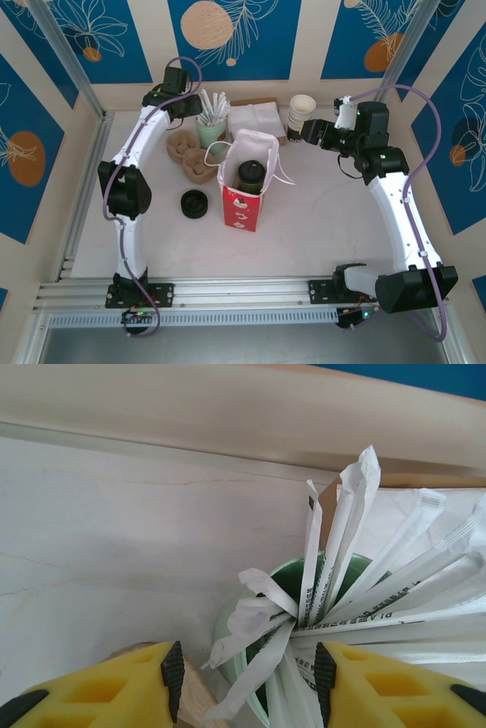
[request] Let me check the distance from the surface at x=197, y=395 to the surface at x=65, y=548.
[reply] 7.6 inches
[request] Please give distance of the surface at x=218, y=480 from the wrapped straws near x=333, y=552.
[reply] 8.5 inches
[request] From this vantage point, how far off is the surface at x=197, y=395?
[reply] 10.8 inches
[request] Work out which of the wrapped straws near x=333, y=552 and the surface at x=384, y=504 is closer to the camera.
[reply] the wrapped straws near x=333, y=552
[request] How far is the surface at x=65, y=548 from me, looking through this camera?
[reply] 11.2 inches
